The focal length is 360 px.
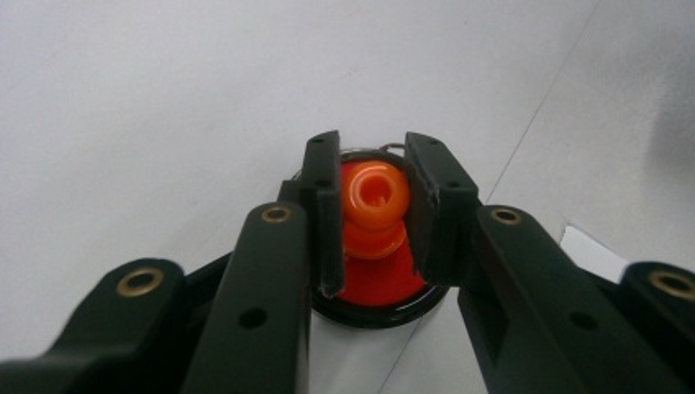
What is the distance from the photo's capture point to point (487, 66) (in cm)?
19.2

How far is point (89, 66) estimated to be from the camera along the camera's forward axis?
0.157 metres

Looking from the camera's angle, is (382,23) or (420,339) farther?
(382,23)

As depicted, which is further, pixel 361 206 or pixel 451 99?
pixel 451 99

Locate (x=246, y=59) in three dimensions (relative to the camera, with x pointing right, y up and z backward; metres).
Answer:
(-0.048, 0.066, -0.171)

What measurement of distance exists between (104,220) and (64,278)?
0.022 m

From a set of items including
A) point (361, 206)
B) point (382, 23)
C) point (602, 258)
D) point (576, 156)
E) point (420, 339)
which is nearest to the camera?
point (361, 206)

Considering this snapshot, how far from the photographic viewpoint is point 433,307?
5.04 inches

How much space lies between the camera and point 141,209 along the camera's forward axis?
0.130 m

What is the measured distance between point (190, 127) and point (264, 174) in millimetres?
39

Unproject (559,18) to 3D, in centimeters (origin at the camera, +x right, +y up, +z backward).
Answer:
(13.4, 11.1, -22.1)

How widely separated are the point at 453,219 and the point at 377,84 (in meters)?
0.112

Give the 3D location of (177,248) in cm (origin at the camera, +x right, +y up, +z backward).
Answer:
(-6.0, -1.9, -12.6)

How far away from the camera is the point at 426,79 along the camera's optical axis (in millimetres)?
181

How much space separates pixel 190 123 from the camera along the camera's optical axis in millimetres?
150

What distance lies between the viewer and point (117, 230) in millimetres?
126

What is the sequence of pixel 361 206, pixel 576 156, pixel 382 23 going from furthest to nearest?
pixel 382 23 → pixel 576 156 → pixel 361 206

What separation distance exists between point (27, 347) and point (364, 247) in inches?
4.17

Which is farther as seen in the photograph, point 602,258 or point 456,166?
point 602,258

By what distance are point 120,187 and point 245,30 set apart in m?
0.100

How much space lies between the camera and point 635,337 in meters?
0.048

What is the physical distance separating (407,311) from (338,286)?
1.58 inches

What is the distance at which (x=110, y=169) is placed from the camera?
0.446ft
